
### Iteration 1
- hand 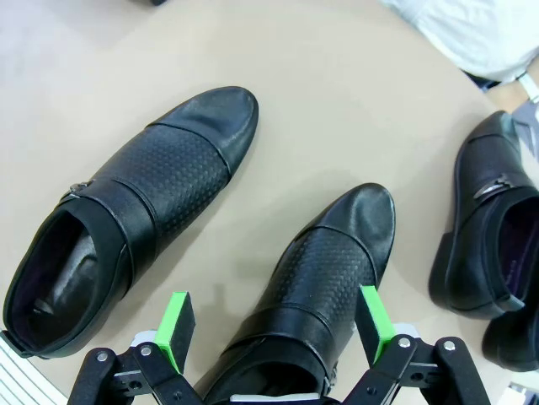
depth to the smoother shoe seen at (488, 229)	0.219 m
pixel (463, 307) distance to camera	0.225 m
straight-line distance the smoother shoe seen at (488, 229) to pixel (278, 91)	0.235 m
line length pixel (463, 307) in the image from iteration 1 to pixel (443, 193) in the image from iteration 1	0.128 m

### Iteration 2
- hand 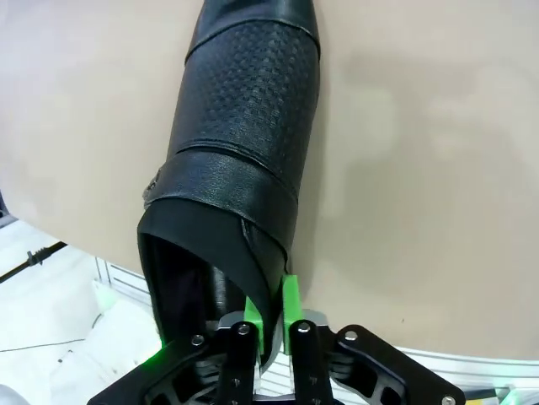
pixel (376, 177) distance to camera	0.182 m
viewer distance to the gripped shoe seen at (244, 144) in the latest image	0.121 m

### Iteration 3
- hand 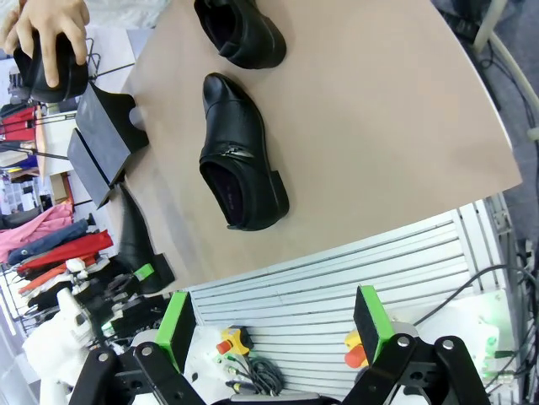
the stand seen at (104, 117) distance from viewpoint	0.680 m

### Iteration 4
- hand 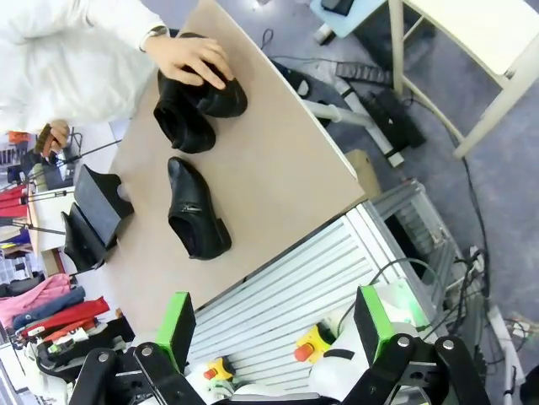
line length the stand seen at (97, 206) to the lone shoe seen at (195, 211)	0.529 m
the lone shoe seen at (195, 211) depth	0.658 m
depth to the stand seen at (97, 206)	0.954 m
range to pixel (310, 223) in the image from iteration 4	0.559 m
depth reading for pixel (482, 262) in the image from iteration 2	0.174 m
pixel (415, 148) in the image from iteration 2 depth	0.167 m
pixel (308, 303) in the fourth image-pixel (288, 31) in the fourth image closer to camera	Pixel (308, 303) in the fourth image
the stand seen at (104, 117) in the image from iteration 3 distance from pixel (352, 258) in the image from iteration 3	0.678 m
